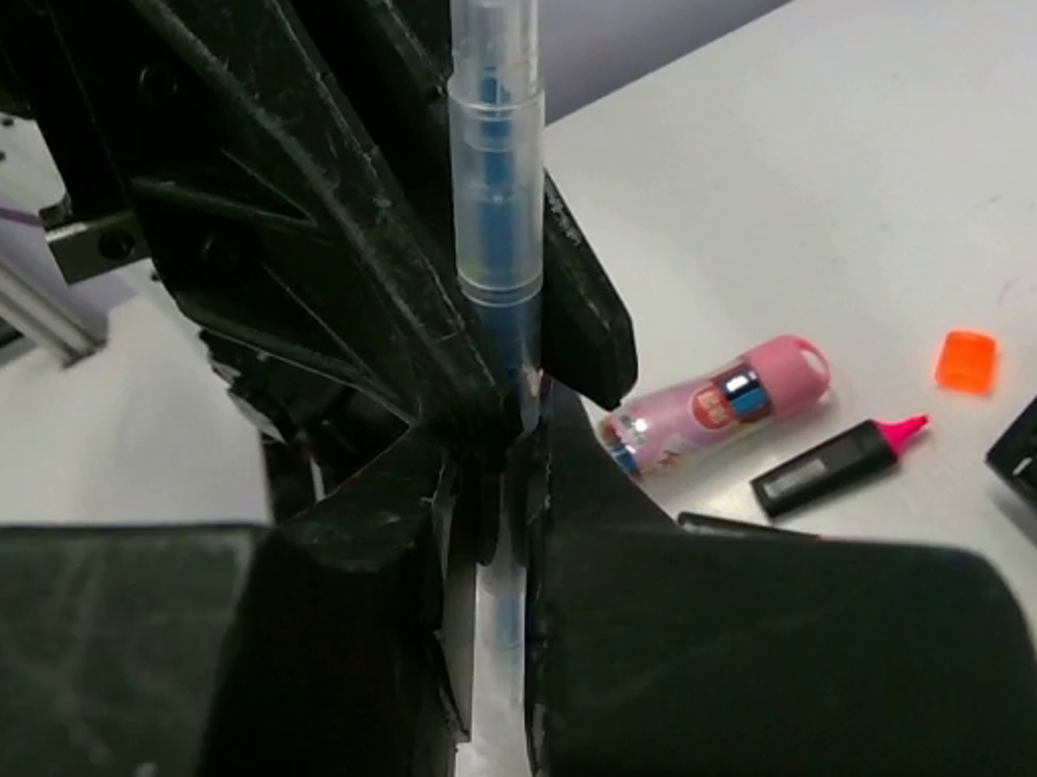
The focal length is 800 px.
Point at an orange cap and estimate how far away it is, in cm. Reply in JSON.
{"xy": [967, 363], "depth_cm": 42.9}
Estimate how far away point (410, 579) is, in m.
0.054
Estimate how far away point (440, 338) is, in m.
0.090
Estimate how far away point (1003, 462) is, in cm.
36.5
